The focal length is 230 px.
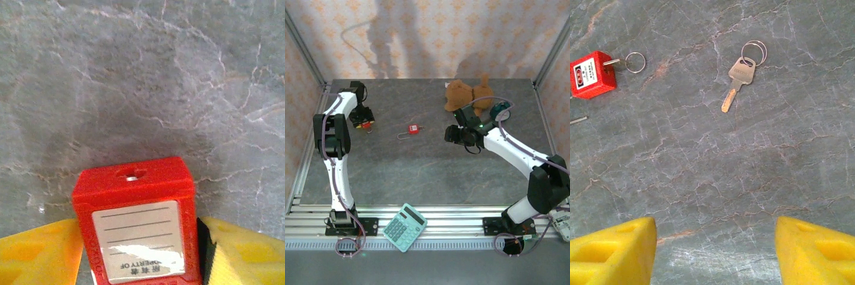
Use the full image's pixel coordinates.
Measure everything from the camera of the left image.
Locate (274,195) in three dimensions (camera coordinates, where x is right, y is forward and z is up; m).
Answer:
(0.054, 0.097, -0.022)

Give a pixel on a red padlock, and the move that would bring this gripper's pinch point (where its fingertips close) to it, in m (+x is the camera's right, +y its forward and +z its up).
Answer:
(135, 228), offset (0.000, -0.017, 0.007)

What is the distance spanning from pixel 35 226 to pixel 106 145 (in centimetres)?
4.8

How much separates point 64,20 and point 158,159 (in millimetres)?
57

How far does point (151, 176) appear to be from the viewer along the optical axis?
77 millimetres

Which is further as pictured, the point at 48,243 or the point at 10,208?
the point at 10,208

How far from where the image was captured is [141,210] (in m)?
0.075

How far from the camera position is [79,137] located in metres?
0.085

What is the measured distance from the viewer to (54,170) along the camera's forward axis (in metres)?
0.089

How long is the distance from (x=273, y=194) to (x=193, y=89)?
5.5 cm

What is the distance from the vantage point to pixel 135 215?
7.5 centimetres

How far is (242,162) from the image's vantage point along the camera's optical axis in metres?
0.092

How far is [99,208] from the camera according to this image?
74mm

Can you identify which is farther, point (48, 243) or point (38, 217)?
point (38, 217)

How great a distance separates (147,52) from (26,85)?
0.043 m

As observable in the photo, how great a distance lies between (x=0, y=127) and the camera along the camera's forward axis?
83mm

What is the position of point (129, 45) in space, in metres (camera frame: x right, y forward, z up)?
(-0.004, 0.077, 0.032)
